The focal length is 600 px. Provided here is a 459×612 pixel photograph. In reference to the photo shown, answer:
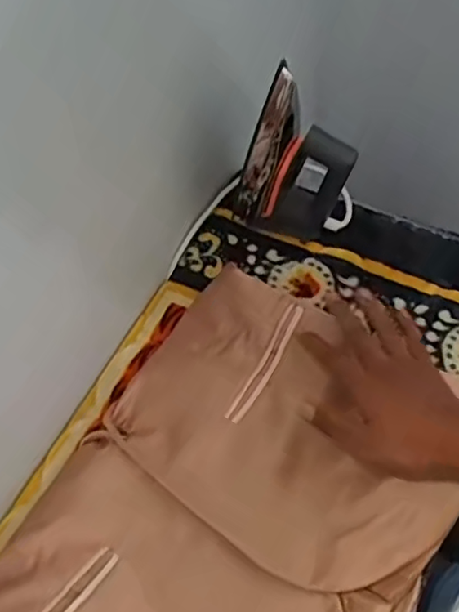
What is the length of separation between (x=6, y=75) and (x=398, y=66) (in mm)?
585

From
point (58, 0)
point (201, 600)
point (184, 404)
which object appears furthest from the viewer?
point (58, 0)

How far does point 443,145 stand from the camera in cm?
64.3

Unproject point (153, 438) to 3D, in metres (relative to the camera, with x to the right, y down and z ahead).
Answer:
(-0.075, 0.134, 0.599)

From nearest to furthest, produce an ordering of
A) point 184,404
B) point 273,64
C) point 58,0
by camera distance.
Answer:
point 184,404
point 273,64
point 58,0

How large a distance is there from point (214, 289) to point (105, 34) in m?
0.381

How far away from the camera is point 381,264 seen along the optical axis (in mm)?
706

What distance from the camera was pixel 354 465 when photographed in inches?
21.84

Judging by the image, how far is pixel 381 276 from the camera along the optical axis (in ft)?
2.307

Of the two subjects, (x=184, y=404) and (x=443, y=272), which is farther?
(x=443, y=272)

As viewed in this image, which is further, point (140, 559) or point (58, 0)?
point (58, 0)

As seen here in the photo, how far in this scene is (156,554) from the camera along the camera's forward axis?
542mm

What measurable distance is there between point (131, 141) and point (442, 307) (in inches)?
18.86

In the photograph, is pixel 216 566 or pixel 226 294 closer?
pixel 216 566

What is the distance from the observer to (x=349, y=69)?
638 millimetres

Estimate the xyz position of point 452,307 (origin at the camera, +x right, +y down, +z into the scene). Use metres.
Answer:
(0.252, 0.003, 0.674)

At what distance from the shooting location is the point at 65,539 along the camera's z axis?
55.5cm

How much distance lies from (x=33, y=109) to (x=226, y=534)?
2.237 ft

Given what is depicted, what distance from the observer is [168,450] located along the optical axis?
58.9 centimetres

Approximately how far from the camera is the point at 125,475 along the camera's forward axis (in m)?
0.583

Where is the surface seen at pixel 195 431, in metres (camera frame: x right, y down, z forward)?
(-0.033, 0.126, 0.593)

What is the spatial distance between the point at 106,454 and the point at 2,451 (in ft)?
0.354

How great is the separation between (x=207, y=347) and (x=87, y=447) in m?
0.160
